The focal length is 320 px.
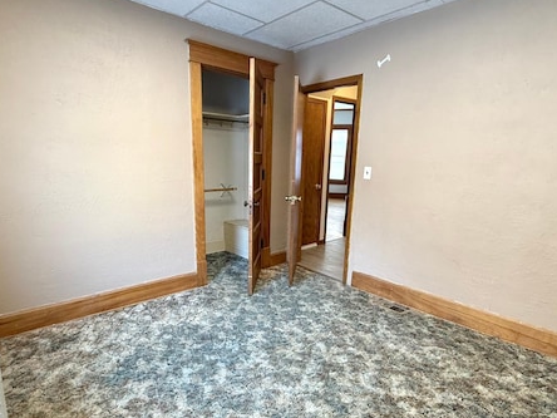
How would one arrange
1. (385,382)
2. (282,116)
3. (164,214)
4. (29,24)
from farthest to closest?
(282,116) → (164,214) → (29,24) → (385,382)

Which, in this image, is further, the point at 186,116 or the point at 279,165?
the point at 279,165

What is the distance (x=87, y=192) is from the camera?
260 centimetres

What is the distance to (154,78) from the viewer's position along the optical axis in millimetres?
2885

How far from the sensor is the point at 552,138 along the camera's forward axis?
89.2 inches

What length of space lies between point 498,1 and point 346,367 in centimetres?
280

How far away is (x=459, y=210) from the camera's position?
8.89 ft

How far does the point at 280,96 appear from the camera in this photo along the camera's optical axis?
3.97 meters

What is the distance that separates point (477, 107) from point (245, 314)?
2534 mm

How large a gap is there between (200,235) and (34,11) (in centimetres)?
211

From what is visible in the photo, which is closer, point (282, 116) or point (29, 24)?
point (29, 24)

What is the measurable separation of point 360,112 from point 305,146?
1404 mm

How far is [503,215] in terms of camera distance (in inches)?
97.9

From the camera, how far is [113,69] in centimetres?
267

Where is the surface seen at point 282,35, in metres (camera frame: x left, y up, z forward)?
(-0.04, 1.76, 3.44)

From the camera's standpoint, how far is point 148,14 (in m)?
2.81

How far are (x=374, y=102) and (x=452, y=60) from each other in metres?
0.70

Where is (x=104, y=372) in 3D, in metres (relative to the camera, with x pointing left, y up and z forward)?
(1.12, -1.05, 1.95)

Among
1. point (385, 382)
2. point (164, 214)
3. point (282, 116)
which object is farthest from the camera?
point (282, 116)

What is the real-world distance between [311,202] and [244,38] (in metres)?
2.41

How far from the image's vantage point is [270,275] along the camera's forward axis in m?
3.78

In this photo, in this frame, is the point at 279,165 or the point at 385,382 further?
the point at 279,165

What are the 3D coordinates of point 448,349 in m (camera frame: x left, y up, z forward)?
(-1.26, -1.05, 2.32)
